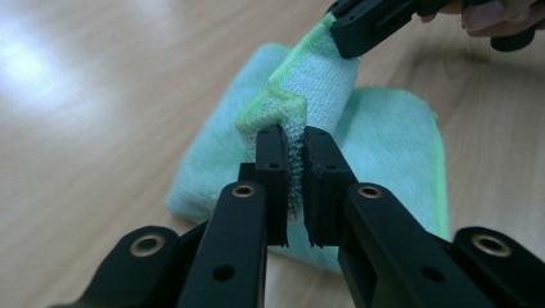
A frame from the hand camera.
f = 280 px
The surface at x=1, y=176 appears at a camera distance of 16.7 centimetres.
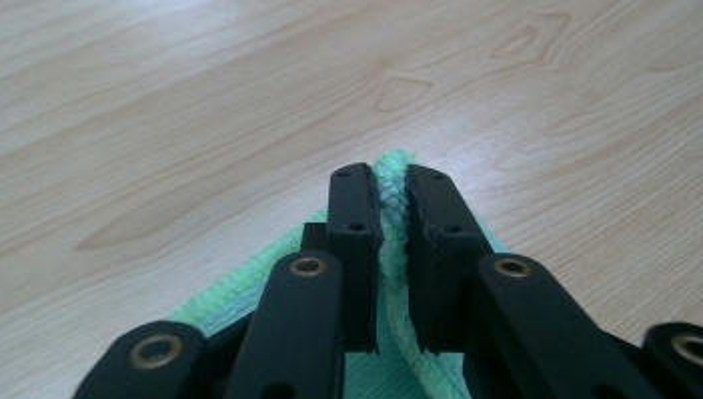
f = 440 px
The surface at x=489, y=273 appears at a camera distance of 7.2 centimetres.
